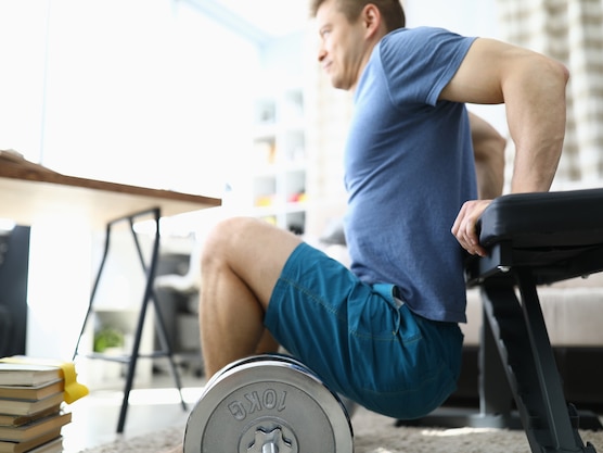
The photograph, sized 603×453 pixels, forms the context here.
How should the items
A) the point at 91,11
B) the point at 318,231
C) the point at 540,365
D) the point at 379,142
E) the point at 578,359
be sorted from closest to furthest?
the point at 540,365
the point at 379,142
the point at 578,359
the point at 318,231
the point at 91,11

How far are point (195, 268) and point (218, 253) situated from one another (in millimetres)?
2518

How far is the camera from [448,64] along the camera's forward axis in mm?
1027

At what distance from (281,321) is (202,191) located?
4126 millimetres

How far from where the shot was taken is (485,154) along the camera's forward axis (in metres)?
1.53

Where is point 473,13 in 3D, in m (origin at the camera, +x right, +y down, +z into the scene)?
(1.08, -1.33, 3.83)

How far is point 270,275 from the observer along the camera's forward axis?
109 cm

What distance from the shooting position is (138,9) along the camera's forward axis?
4.80 m

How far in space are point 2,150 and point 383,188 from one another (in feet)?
2.31

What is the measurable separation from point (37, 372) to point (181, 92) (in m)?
4.28

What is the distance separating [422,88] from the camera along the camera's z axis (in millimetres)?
1052

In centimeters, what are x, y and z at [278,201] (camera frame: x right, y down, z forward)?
(-18, -19, 474)

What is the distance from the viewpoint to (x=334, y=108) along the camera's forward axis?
4299 mm

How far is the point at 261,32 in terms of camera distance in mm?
5993

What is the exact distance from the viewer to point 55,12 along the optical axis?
13.2 feet

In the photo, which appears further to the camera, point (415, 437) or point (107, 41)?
point (107, 41)

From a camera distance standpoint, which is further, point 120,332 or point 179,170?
point 179,170

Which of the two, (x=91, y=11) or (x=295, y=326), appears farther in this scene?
(x=91, y=11)

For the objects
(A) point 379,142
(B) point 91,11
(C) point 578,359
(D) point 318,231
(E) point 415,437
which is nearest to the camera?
(A) point 379,142

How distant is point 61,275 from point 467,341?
7.85 ft

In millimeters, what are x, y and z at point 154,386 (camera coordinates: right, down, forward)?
(-734, 796, 3035)

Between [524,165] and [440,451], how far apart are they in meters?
0.83

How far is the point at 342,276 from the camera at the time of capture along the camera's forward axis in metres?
1.11
